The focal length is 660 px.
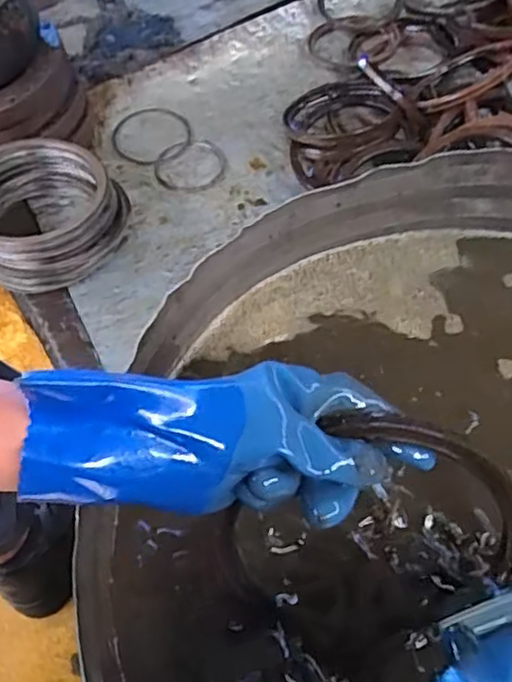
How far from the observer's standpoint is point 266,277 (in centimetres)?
58.5

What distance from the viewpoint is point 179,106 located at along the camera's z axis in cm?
111.2

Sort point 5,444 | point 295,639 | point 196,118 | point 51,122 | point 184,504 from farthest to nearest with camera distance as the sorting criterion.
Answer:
point 196,118, point 51,122, point 295,639, point 184,504, point 5,444

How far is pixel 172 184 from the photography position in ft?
3.386

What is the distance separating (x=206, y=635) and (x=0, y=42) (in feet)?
2.680

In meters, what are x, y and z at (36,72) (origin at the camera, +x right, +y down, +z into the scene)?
(-0.305, -0.367, 0.919)

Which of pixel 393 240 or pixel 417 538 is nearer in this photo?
pixel 417 538

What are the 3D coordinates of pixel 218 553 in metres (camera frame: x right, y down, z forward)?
(-0.028, 0.156, 0.470)

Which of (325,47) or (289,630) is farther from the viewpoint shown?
(325,47)

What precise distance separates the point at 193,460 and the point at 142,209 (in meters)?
0.720

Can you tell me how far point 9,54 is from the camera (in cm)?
92.8

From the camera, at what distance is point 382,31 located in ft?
3.964

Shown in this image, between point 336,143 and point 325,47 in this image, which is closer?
point 336,143

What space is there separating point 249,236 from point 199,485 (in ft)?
0.772

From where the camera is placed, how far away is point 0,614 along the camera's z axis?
0.718 meters

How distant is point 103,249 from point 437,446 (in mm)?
639

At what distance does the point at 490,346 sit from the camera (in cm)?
55.5

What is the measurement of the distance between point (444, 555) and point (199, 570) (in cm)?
17.5

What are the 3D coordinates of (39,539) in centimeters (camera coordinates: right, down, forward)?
(-22.7, 20.9, 66.0)

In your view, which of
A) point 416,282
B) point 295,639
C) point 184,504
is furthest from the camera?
point 416,282

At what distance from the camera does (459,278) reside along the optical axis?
595mm

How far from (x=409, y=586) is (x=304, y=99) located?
2.844 feet

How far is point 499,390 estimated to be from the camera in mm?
538
